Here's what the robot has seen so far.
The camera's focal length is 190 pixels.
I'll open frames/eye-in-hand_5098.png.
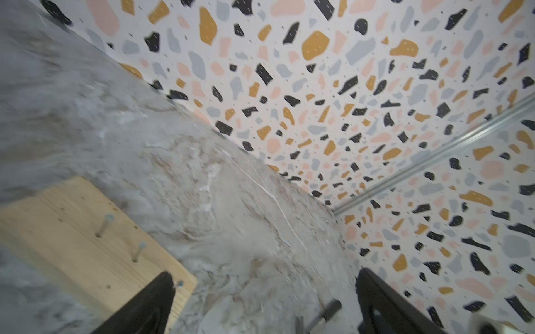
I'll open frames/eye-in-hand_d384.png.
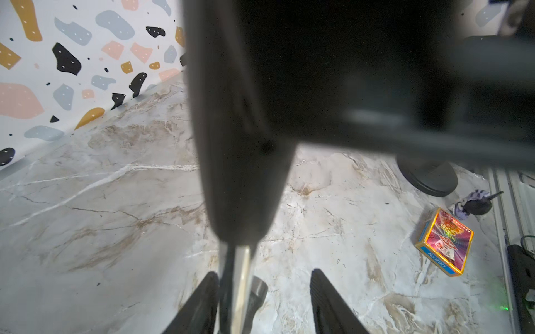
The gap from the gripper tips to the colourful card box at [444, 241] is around 353 mm.
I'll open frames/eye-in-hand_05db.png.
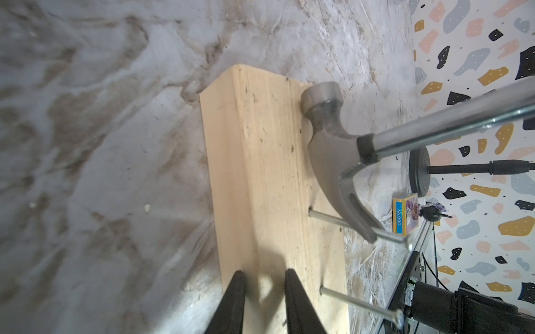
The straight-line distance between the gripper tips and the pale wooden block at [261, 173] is 51 mm.
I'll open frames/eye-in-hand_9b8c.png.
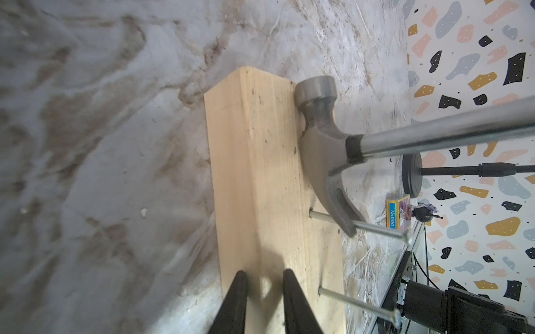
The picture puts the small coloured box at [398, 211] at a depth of 321 mm.
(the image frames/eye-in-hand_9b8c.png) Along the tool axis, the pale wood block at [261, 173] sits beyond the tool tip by 16 mm.
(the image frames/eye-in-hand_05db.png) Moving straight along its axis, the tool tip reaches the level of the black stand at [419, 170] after 293 mm.
